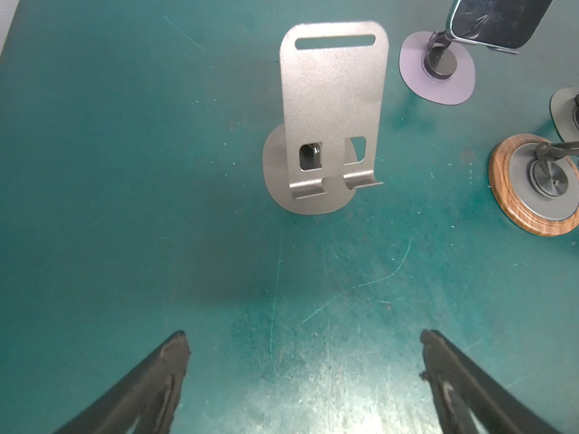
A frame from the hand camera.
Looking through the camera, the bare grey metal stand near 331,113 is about 13.5 cm away.
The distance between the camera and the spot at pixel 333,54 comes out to 11.9 cm.
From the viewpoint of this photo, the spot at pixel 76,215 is 19.0 cm away.
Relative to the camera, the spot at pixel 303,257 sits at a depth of 19.1 cm.
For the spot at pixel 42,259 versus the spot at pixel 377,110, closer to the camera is the spot at pixel 377,110.
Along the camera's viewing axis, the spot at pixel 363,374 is 17.5 cm out.
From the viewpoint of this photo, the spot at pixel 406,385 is 17.4 cm away.
